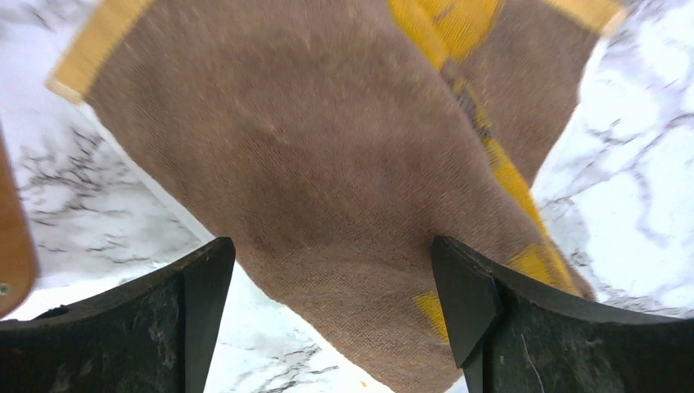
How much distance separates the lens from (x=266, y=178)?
162 mm

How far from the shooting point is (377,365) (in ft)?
0.633

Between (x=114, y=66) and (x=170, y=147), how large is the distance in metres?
0.040

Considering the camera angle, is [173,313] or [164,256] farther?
[164,256]

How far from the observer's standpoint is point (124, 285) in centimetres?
9.3

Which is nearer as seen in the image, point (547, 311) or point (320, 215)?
point (547, 311)

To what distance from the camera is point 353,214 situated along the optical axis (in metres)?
0.160

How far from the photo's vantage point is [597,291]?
21.3cm

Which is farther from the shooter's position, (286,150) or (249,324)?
(249,324)

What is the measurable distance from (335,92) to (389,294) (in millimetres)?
101

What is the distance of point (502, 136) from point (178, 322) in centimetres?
15.9

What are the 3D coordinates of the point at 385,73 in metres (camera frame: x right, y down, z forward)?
(0.014, -0.051, 0.144)

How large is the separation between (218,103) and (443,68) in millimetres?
99

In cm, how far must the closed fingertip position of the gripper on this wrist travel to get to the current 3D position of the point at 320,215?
1.9

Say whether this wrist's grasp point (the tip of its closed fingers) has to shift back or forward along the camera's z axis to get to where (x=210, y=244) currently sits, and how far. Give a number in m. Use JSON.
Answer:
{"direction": "back", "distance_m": 0.020}

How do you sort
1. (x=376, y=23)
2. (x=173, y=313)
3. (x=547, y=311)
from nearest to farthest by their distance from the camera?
(x=547, y=311) → (x=173, y=313) → (x=376, y=23)

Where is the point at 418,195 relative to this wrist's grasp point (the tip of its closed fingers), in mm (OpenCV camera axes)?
(36, -20, 3)

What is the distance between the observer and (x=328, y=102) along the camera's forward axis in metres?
0.148

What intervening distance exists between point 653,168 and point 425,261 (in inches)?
5.95

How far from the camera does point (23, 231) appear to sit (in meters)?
0.169

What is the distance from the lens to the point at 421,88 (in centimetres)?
14.7

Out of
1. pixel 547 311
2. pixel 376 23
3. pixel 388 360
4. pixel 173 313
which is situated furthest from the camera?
pixel 388 360

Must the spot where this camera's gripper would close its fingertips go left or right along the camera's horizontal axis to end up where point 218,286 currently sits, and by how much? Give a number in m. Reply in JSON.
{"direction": "left", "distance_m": 0.041}

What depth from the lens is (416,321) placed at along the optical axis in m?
0.182

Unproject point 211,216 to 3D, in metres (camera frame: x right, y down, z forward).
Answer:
(-0.068, 0.009, 0.174)

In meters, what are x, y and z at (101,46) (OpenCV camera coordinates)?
(-0.105, -0.065, 0.149)

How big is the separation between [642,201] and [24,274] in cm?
33.2
